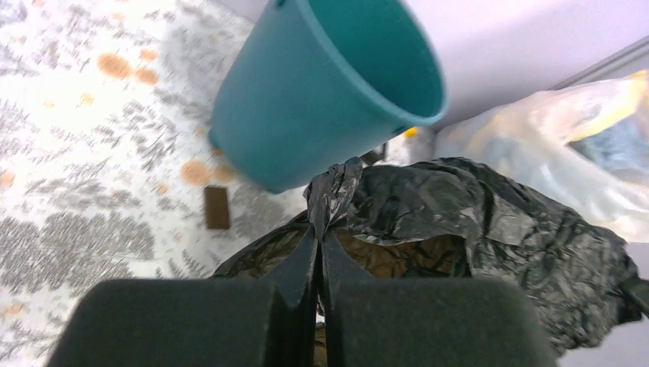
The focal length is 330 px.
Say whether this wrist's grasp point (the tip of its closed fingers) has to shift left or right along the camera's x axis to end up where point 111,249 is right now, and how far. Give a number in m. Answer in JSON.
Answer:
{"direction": "left", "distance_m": 0.236}

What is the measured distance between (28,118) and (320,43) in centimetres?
33.6

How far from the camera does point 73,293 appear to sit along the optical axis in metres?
0.326

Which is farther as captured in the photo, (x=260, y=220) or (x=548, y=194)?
(x=548, y=194)

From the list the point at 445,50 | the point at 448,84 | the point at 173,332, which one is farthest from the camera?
the point at 448,84

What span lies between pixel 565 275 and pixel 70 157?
50.2 cm

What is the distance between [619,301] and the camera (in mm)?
284

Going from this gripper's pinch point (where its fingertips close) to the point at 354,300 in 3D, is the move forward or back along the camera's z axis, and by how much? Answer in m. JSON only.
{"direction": "back", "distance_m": 0.114}

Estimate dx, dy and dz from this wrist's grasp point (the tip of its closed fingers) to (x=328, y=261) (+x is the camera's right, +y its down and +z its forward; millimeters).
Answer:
(3, 4, -50)

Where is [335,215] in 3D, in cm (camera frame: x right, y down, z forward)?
(0.4, 1.2, 13.2)

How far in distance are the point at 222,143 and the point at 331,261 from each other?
1.299ft

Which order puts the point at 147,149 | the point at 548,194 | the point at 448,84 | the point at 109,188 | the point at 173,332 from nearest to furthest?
the point at 173,332
the point at 109,188
the point at 147,149
the point at 548,194
the point at 448,84

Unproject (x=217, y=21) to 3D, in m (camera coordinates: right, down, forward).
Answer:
(-0.199, -0.305, 0.600)

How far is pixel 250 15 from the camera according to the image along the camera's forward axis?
646mm

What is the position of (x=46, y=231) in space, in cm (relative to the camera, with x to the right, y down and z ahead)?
(-28.6, 4.5, 33.2)

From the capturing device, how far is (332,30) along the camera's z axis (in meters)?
0.477

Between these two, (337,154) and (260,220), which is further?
(260,220)

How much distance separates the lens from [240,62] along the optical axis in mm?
392

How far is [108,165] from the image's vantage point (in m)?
0.391

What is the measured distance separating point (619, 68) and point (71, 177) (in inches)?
42.71

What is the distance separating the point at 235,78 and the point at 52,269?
28.0 centimetres

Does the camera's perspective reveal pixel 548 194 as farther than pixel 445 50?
No

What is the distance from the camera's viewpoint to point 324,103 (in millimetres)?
323

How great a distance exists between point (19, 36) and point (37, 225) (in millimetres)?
235

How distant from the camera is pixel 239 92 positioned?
396mm

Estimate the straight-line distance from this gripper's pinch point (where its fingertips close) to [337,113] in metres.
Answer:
0.201

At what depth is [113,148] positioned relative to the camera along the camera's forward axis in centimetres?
40.3
